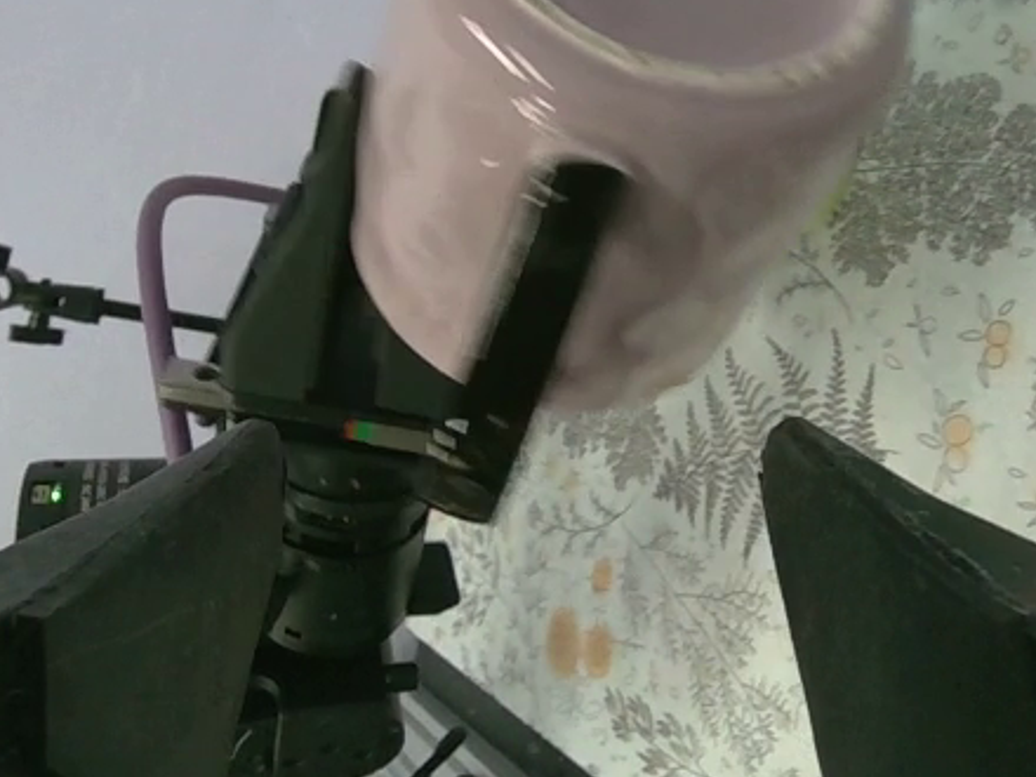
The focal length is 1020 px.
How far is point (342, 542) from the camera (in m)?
0.295
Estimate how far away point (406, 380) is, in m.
0.233
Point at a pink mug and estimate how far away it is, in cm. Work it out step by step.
Pixel: (646, 24)
Opposite edges: (386, 26), (847, 169)
Size in pixels = sqrt((847 - 386)^2 + (169 - 26)^2) = 483 px
True size ≈ 7.7 cm
Distance from the camera = focal length * true size / size in pixels = 1020 * 7.7 / 483 = 16.3 cm
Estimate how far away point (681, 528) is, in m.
0.494
